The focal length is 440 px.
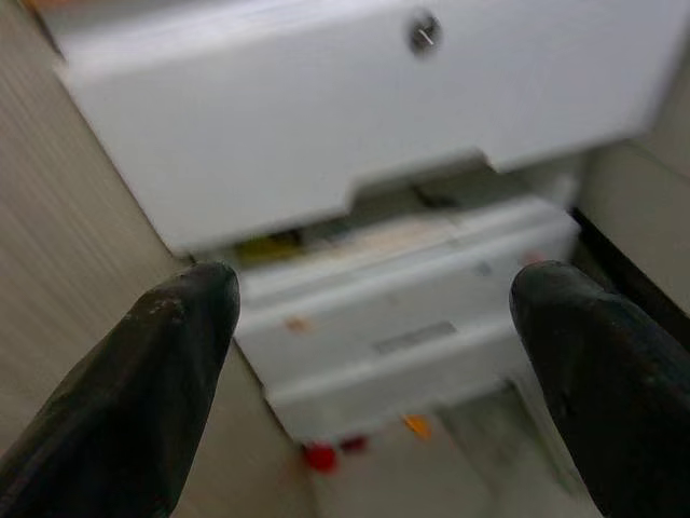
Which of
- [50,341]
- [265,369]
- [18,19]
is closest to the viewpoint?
[50,341]

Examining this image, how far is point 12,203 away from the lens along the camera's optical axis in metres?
0.190

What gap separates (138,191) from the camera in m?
0.288

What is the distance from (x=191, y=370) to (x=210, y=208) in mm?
254

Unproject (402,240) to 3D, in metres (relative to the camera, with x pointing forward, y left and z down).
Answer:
(0.453, -0.056, -0.019)

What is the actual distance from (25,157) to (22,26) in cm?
7.3

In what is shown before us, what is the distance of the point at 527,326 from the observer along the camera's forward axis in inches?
3.64

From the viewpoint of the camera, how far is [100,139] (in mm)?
257

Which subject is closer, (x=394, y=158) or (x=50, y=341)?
(x=50, y=341)

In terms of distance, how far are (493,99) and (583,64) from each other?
66 millimetres

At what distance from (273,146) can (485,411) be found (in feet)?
2.407

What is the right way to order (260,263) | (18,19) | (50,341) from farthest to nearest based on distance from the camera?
(260,263) → (18,19) → (50,341)

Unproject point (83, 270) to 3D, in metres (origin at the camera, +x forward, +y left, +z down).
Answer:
(0.228, 0.139, 0.006)

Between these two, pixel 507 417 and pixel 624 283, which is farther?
pixel 507 417

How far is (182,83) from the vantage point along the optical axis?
9.68 inches

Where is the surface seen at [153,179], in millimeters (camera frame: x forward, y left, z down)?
(283, 126, -51)

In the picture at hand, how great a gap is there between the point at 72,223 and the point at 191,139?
8.4cm

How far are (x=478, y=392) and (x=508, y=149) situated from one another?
1.708 feet

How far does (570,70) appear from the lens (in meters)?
0.300

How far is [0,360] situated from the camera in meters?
0.163

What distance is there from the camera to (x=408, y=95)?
28.3cm

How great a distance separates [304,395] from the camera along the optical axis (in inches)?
21.06

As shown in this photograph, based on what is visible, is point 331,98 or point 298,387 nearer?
point 331,98
